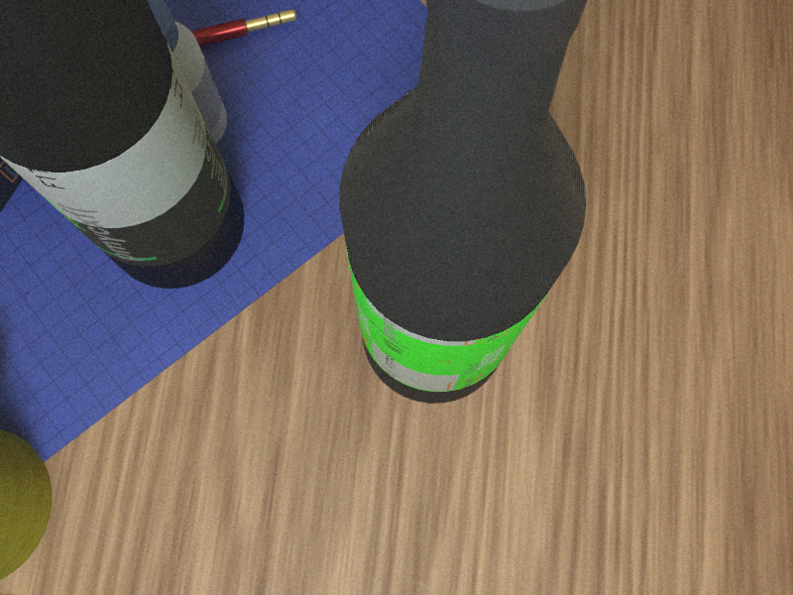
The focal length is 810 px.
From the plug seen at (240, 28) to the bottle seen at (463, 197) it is 31 centimetres.
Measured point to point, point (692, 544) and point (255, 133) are 32 centimetres apart.
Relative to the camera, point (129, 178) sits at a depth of 31 centimetres.
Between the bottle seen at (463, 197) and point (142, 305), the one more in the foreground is the bottle seen at (463, 197).
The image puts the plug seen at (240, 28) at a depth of 46 centimetres.
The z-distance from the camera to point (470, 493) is 41 centimetres.
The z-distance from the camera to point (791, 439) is 41 centimetres.
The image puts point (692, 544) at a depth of 40 centimetres.
